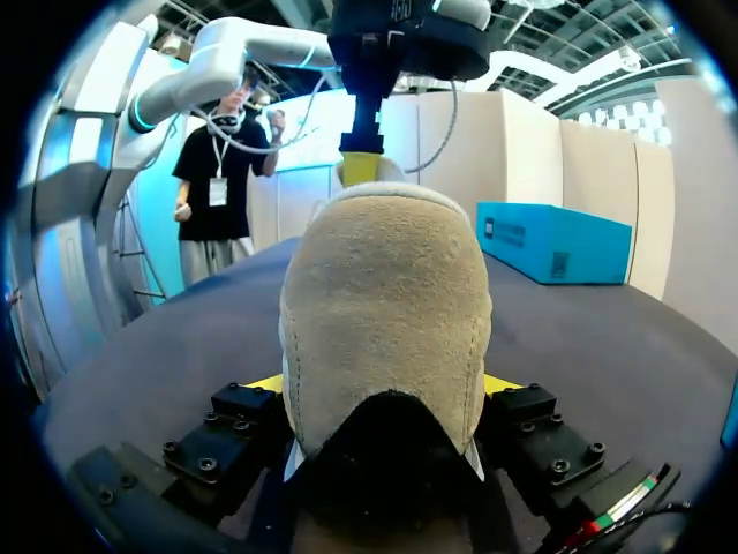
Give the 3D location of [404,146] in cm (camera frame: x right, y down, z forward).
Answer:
(15.7, -112.4, 174.7)

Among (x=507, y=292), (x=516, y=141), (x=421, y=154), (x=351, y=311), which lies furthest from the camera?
(x=421, y=154)

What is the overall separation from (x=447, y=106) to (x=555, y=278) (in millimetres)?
1800

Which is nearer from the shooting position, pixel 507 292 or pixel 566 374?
pixel 566 374

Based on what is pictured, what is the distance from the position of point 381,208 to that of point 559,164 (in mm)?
2394

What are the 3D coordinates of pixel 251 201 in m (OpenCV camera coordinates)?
(-1.184, -0.738, 1.844)

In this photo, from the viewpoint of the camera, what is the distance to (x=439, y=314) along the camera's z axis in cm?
7.2

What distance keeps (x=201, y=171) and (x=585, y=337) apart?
4.235ft

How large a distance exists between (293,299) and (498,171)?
5.959 feet

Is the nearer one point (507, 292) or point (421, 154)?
point (507, 292)

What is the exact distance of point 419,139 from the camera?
171.1 cm

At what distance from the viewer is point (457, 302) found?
7.4 centimetres

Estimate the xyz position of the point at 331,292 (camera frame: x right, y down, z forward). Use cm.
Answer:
(-1.6, 0.3, 7.3)

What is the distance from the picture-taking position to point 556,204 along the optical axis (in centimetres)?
166.4

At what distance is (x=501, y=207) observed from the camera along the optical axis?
0.510m

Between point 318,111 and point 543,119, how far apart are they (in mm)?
1853

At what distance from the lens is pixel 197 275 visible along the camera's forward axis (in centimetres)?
89.6

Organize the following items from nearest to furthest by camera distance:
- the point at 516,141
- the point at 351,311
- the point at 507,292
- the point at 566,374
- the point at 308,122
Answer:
the point at 351,311 → the point at 566,374 → the point at 507,292 → the point at 516,141 → the point at 308,122

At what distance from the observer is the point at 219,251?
963 mm

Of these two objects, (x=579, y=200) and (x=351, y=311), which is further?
(x=579, y=200)

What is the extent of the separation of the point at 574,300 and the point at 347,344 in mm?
382

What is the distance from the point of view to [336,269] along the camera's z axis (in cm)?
7.3

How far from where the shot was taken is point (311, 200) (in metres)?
1.782
